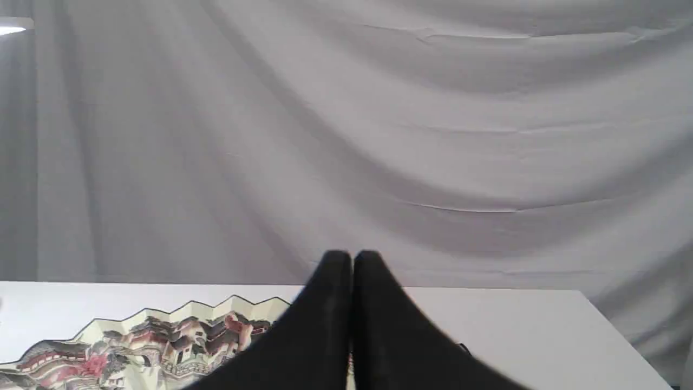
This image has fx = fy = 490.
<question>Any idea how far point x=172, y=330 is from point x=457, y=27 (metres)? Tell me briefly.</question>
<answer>Just about 1.02 metres.</answer>
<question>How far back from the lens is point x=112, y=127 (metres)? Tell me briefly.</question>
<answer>Close to 1.40 metres.</answer>
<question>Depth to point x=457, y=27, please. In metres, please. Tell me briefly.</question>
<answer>It's 1.30 metres away.</answer>
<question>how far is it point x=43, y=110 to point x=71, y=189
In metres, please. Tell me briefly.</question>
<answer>About 0.24 metres, straight-line.</answer>
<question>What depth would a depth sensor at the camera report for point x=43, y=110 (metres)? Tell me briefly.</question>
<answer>Close to 1.39 metres.</answer>
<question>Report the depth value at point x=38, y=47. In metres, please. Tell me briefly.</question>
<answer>Roughly 1.34 metres from the viewpoint.</answer>
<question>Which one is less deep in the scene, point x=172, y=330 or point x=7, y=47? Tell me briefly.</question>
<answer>Point x=172, y=330 is nearer.</answer>
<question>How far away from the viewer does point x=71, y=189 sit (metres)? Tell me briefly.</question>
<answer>Roughly 1.45 metres.</answer>
